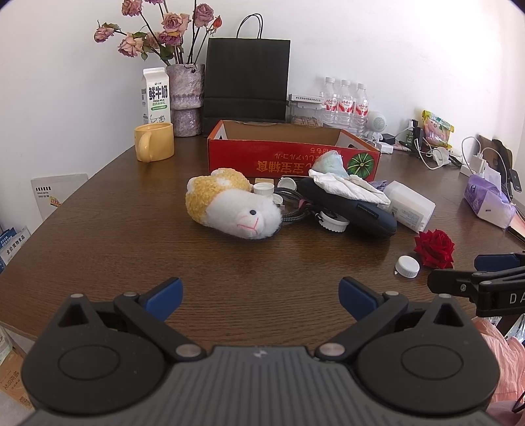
[INFO] closer to camera (the black paper bag vs the red cardboard box seen at (259, 150)): The red cardboard box.
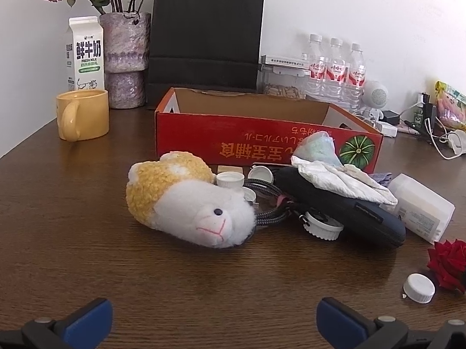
[INFO] closer to camera (the black paper bag vs the plush toy): The plush toy.
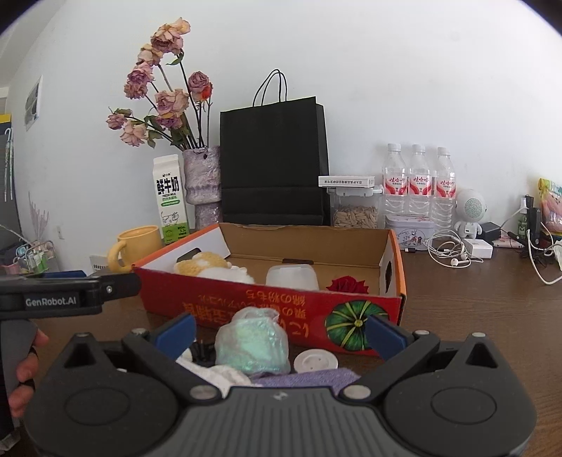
[INFO] closer to camera (the box seen at (412, 229) vs the iridescent plastic bag seen at (252, 345)): The iridescent plastic bag.
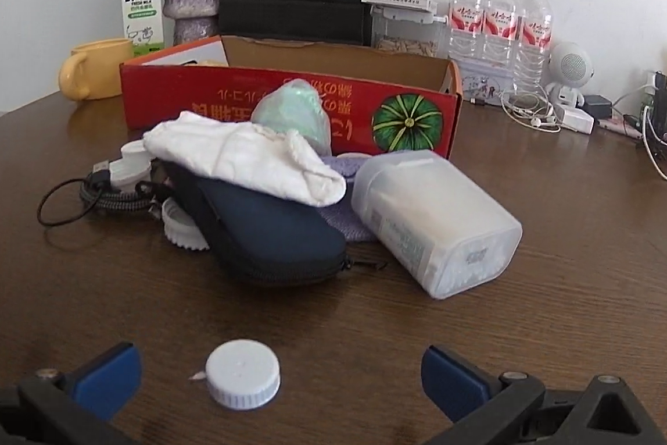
[INFO] closer to camera (the white bottle cap seen at (244, 375) vs the white cloth seen at (247, 155)): The white bottle cap.
